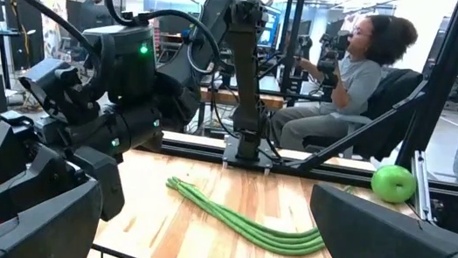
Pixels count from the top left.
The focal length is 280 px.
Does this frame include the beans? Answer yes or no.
yes
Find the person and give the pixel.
(351, 75)
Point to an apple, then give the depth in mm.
(393, 182), 592mm
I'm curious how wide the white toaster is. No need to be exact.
not in frame
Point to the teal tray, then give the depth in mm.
teal tray not visible
